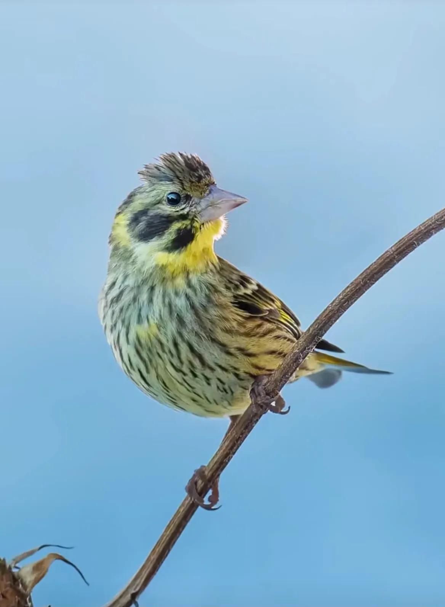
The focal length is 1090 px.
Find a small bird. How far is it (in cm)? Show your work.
Pixel: (194, 300)
Edge pixels: (140, 172), (215, 502)
Size in the image = sqrt((215 - 140)**2 + (502 - 172)**2) = 338 px
Actual size ~ 9.0 cm
Distance = focal length * actual size / size in the image = 1090 * 9.0 / 338 = 29.0 cm
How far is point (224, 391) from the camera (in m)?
0.291
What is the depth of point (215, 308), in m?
0.293
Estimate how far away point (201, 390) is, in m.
0.290
